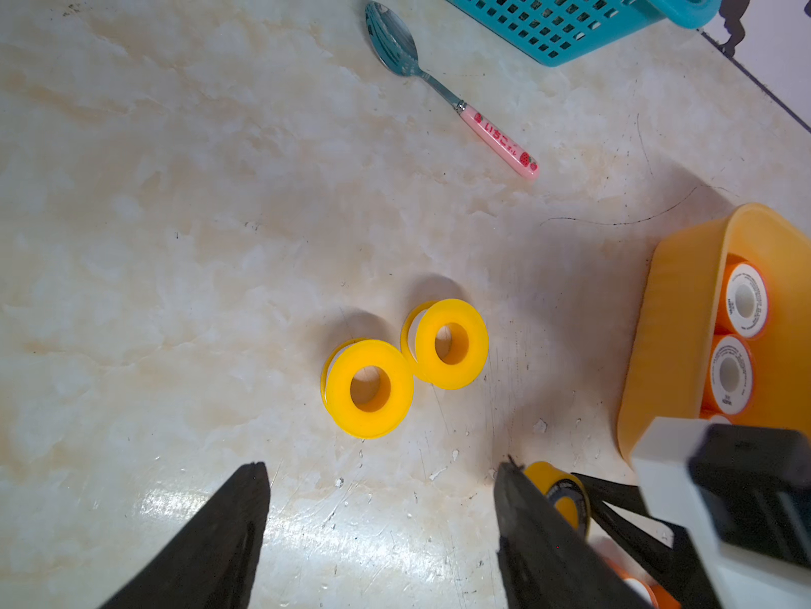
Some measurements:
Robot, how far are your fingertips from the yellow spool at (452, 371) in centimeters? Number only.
14.4
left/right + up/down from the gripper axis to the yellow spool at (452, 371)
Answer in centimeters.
right by 5.4 and down by 5.8
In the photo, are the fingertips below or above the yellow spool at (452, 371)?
below
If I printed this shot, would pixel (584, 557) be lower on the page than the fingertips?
yes
